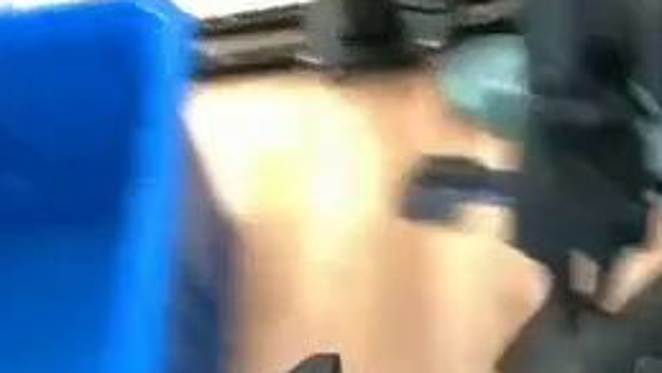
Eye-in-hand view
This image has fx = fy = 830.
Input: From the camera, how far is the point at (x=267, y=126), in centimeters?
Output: 75.3
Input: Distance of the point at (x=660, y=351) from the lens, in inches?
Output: 15.3
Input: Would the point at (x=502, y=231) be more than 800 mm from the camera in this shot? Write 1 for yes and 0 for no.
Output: 0
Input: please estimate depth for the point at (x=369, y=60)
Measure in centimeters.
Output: 75.1
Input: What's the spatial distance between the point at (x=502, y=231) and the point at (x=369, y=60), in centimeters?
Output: 21.7
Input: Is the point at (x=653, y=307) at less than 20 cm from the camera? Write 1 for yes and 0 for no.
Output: 0
